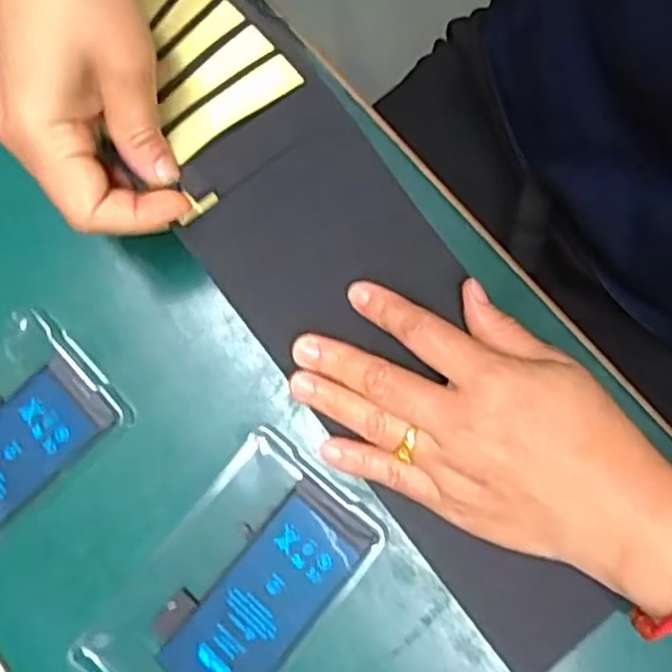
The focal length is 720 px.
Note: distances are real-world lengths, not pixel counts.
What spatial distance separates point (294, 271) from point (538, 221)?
0.20 metres

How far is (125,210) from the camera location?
0.30 metres

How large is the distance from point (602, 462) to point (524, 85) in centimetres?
20.8

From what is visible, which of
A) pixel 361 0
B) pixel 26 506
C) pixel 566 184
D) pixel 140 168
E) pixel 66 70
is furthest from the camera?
pixel 361 0

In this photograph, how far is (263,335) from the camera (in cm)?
33.7

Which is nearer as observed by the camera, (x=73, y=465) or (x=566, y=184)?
(x=73, y=465)

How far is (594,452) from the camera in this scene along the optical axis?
291 mm

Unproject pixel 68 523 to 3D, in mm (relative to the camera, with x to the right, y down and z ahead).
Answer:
(-122, 84, 345)

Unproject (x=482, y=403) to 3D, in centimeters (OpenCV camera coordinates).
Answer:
(6.0, 2.6, 29.6)

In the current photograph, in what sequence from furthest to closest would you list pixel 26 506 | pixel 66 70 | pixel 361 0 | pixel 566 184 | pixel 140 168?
pixel 361 0 > pixel 566 184 > pixel 26 506 > pixel 140 168 > pixel 66 70

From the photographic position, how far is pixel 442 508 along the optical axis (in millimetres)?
317

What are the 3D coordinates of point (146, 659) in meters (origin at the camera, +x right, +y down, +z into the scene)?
(-0.082, 0.139, 0.333)

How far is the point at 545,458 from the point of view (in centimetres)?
29.1

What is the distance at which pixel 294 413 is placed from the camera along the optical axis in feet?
1.16

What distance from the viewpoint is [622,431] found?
293mm

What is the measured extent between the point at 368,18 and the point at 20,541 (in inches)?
37.91

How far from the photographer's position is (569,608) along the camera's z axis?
32.7 centimetres

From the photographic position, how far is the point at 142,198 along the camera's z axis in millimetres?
302

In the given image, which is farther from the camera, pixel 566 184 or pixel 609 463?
pixel 566 184

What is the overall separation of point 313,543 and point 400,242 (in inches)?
5.66

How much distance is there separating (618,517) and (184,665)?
0.20 meters

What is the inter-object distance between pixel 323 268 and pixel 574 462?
140 millimetres

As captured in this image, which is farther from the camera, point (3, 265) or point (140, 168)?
point (3, 265)
